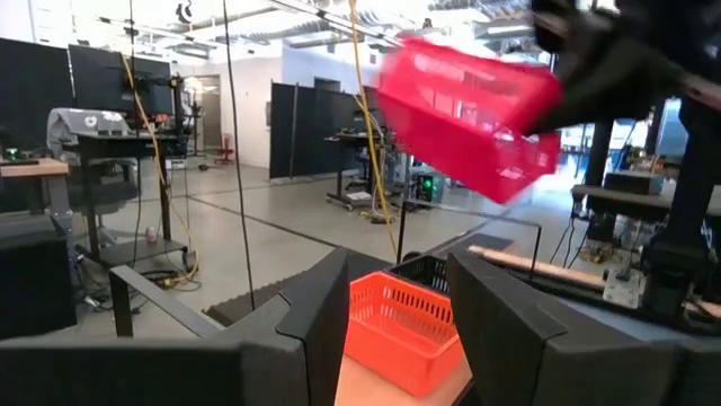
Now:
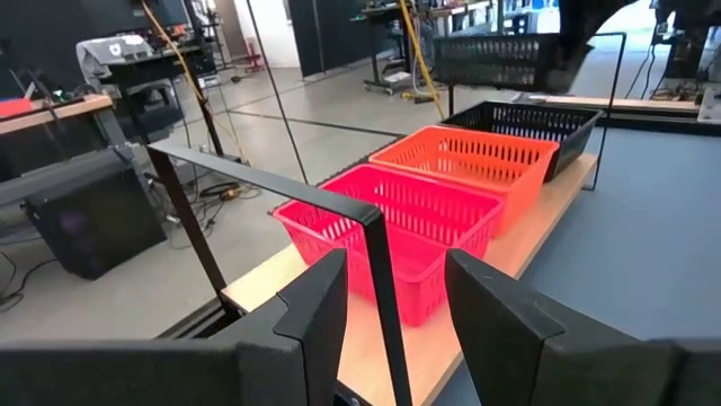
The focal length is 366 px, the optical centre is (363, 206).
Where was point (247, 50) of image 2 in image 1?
[221, 143]
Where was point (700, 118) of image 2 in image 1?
[604, 296]
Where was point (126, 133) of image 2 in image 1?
[72, 201]
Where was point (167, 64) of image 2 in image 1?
[139, 145]
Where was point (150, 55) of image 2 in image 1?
[125, 135]
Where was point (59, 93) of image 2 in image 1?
[13, 151]
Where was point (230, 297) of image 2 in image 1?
out of view
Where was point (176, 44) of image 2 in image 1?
[154, 129]
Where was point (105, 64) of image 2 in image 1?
[75, 134]
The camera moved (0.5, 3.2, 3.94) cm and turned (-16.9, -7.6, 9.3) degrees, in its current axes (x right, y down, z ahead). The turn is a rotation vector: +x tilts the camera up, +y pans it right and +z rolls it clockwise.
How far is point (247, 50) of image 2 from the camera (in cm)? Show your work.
Match in image 1: (221, 143)
Lens distortion: small
Corrected for the turn = (221, 143) rotated by (16.9, 7.6, -9.3) degrees = (247, 51)
Shift in y = 51 − 50 = 1 px, too small to triangulate
Estimated depth ≈ 503.6 cm
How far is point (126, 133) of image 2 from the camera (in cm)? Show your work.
Match in image 1: (72, 201)
Lens distortion: small
Corrected for the turn = (72, 201) rotated by (16.9, 7.6, -9.3) degrees = (132, 137)
Shift in x = 132 − 126 = 6 px, too small to triangulate
Estimated depth ≈ 240.4 cm
